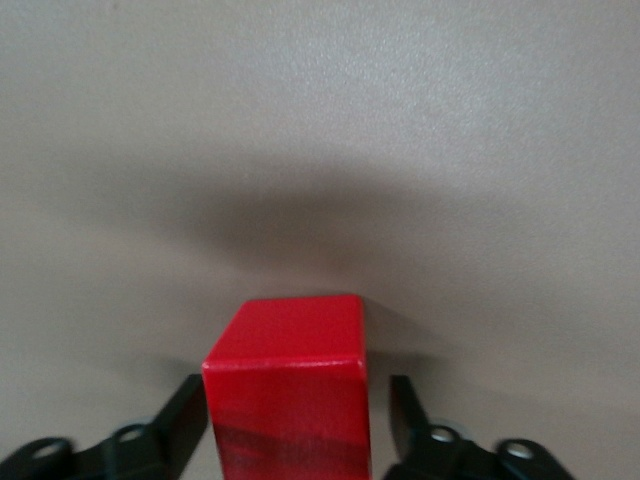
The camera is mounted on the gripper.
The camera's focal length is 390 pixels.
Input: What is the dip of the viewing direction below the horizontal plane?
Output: roughly 76°
